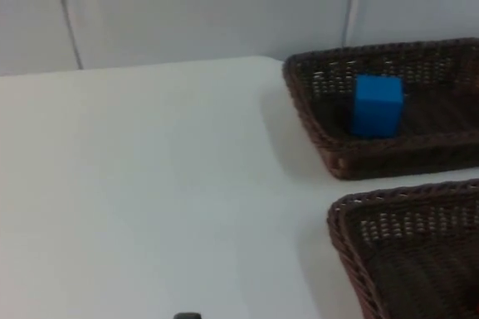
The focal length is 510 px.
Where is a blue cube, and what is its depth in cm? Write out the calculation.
Position in the image: (378, 105)
Endpoints: (355, 105), (402, 108)
Apparent span = sqrt((402 - 355)^2 + (108 - 105)^2) = 47 px
Actual span: about 5.1 cm
Depth = focal length * actual span / apparent span = 510 * 5.1 / 47 = 55.3 cm
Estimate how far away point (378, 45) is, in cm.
65.3
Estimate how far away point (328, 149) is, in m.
0.517
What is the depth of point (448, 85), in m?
0.676
